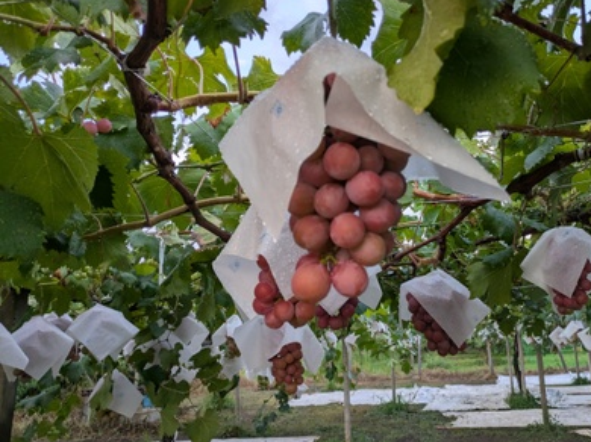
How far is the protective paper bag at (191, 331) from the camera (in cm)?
260.0
